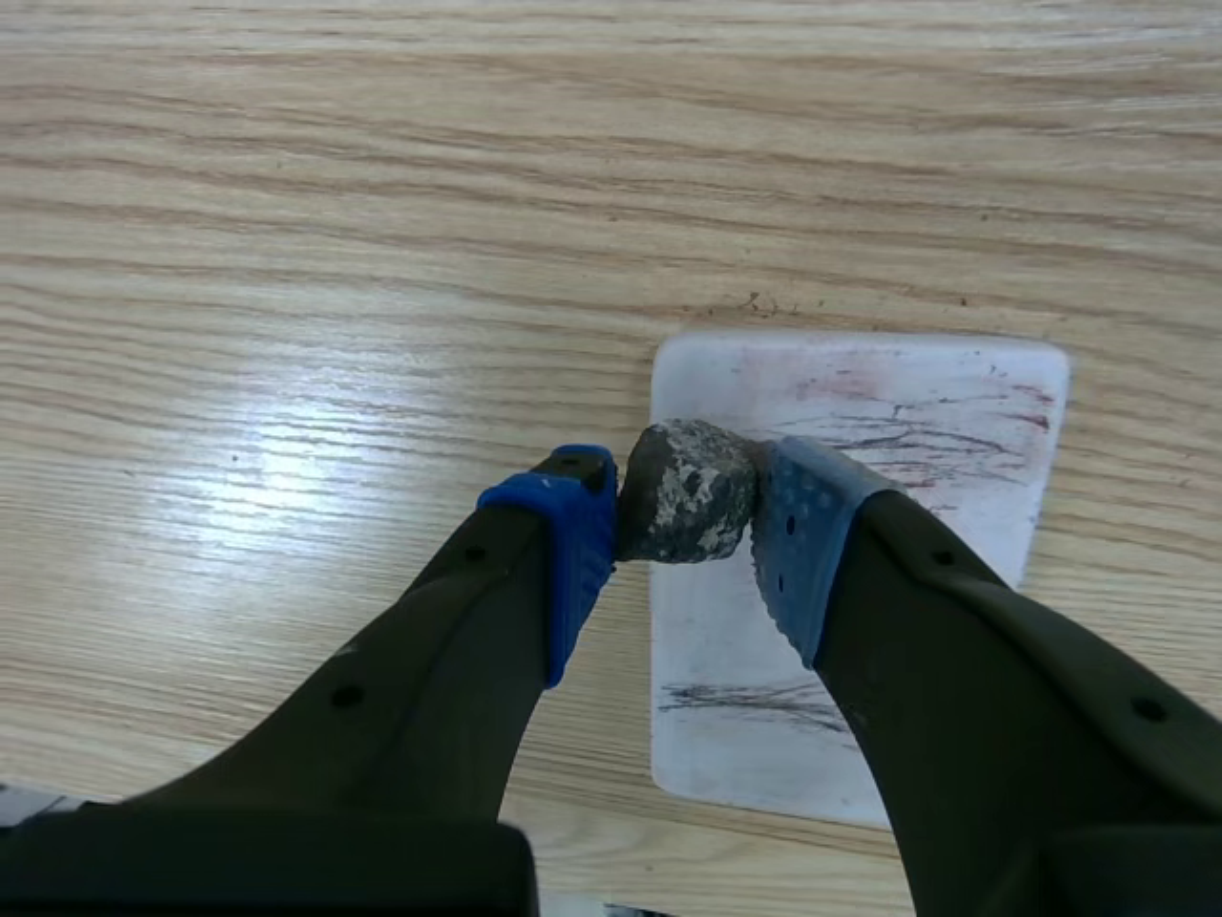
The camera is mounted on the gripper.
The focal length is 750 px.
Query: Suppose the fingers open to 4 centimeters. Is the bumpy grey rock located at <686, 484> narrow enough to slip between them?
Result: Yes
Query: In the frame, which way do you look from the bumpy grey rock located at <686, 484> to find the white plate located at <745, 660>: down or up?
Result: Down
